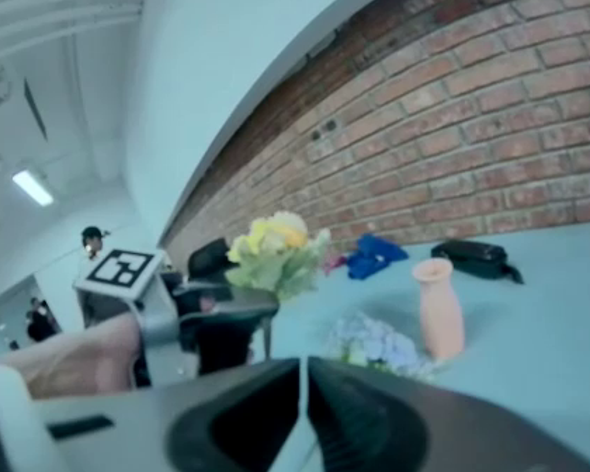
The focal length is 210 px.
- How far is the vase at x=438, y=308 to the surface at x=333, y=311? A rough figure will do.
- 11 inches
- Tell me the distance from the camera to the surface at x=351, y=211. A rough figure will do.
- 28 inches
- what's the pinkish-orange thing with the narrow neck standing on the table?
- a small vase
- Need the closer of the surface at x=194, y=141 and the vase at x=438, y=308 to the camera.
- the vase at x=438, y=308
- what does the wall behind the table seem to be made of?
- it looks like it's made of reddish brick.
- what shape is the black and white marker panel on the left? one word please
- square
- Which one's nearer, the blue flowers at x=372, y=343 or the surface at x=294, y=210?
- the blue flowers at x=372, y=343
